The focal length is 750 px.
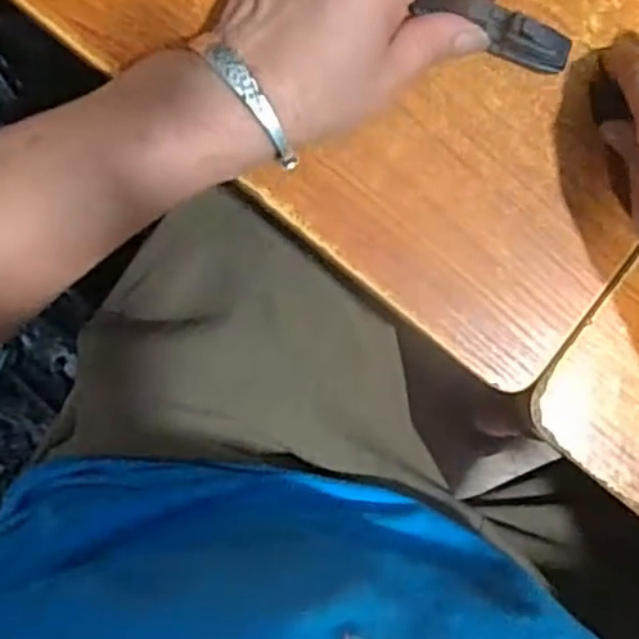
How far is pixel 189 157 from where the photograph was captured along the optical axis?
291 millimetres

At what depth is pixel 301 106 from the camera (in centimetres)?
29.0

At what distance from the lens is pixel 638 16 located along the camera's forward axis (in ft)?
1.114

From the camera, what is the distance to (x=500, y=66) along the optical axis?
341 millimetres

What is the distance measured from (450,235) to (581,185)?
0.068 m

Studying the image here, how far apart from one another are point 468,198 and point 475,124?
0.036 metres

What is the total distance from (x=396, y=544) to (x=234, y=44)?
0.233 metres

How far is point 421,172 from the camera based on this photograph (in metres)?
0.342

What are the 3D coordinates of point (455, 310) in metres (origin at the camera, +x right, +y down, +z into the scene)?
(0.066, -0.005, 0.346)

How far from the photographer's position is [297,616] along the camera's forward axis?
0.845ft

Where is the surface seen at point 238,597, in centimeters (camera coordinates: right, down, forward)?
(-2.3, 8.9, 26.4)

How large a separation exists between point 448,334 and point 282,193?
3.93 inches

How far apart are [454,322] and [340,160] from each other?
9.1cm

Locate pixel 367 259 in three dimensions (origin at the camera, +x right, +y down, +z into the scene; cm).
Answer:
(2.4, -2.9, 34.6)

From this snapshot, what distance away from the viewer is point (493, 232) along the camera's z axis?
0.344 metres

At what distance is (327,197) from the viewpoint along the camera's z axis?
344 millimetres

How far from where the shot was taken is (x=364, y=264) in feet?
1.136
